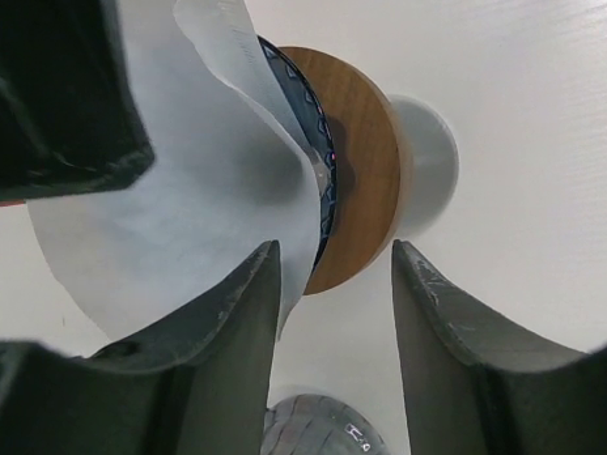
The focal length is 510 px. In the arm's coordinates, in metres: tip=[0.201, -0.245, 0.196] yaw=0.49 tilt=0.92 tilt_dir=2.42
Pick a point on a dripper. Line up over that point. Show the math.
Dripper: at (364, 173)
Spot straight below the gripper: (382, 234)
Error right in the image ≈ -0.007 m
Error up in the image ≈ 0.022 m
Image right, in the arm's axes = (cos(yaw), sin(yaw)) = (cos(0.49), sin(0.49)) = (0.882, 0.471)
Image up, in the arm's axes = (-sin(yaw), cos(yaw)) = (-0.471, 0.882)
Move = error right × image right + error up × image up = -0.007 × (0.882, 0.471) + 0.022 × (-0.471, 0.882) = (-0.017, 0.016) m
New position = tip + move = (0.201, -0.245) + (-0.017, 0.016) = (0.184, -0.229) m
Distance to move = √((-0.017)² + 0.016²) = 0.023 m
Already lined up (within 0.02 m)? 0.023 ≥ 0.02, so no
